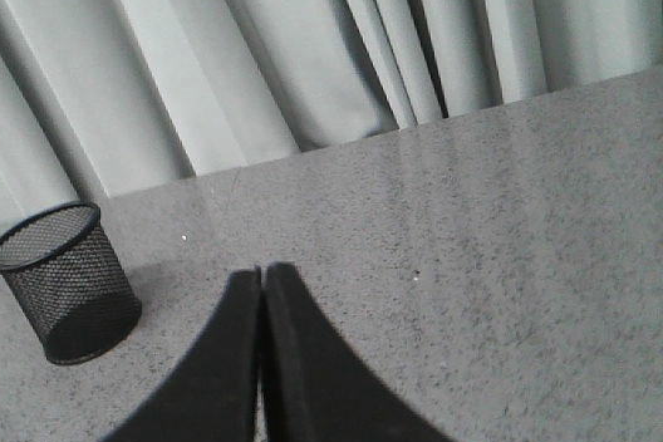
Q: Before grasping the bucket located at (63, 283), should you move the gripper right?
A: no
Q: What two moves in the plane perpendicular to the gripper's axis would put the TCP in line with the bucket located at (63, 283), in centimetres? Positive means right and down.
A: (-14.3, 17.9)
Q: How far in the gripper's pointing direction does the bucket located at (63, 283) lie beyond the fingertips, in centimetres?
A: 28.7
